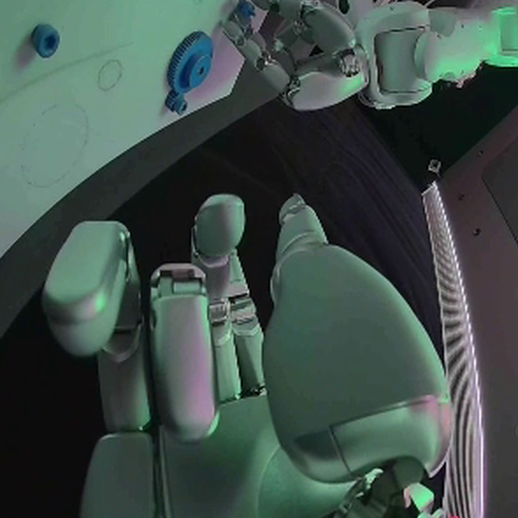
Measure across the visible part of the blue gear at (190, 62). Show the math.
True size ≈ 7.7 cm
Edges: (168, 107), (204, 35)
Size in the image = √((204 - 168)² + (107 - 35)²) = 80 px
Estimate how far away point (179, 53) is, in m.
0.193
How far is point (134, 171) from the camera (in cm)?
28.2
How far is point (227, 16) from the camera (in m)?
0.219
